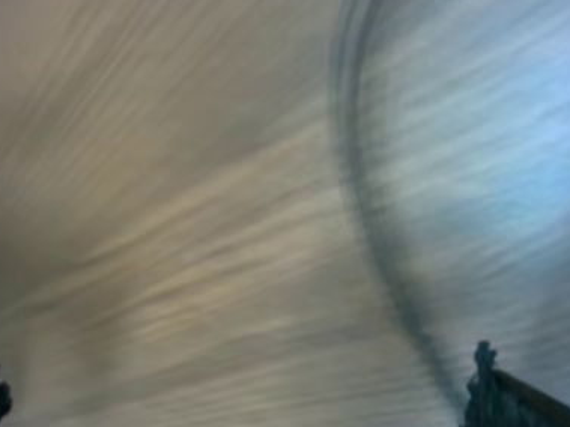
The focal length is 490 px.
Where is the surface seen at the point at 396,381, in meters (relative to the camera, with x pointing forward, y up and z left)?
(0.179, -0.060, -0.039)

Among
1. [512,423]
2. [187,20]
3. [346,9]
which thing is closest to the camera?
[512,423]

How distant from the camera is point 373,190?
0.587 feet

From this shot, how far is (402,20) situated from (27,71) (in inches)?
8.99

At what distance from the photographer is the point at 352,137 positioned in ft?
0.596

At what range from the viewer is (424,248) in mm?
171

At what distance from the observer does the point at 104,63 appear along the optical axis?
248mm

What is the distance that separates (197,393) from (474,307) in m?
0.132

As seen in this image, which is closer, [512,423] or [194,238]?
[512,423]

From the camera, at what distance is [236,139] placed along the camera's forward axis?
0.208 metres

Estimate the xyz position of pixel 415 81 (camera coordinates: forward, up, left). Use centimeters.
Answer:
(16.9, 4.4, -4.4)

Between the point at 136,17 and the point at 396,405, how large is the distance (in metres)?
0.208

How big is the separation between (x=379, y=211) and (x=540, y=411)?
10.4cm

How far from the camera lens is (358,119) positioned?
180 millimetres

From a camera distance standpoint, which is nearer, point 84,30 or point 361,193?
point 361,193

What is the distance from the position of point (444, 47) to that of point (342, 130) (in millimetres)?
43

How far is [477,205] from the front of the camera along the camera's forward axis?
162mm

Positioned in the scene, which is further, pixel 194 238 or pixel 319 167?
pixel 194 238

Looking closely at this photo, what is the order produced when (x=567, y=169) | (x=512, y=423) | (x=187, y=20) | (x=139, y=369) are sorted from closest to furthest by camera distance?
(x=512, y=423) < (x=567, y=169) < (x=187, y=20) < (x=139, y=369)

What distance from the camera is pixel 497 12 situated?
0.156 meters

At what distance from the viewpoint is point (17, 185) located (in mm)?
296

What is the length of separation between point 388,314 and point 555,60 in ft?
0.313

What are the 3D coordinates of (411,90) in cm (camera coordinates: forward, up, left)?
(17.0, 4.2, -4.2)
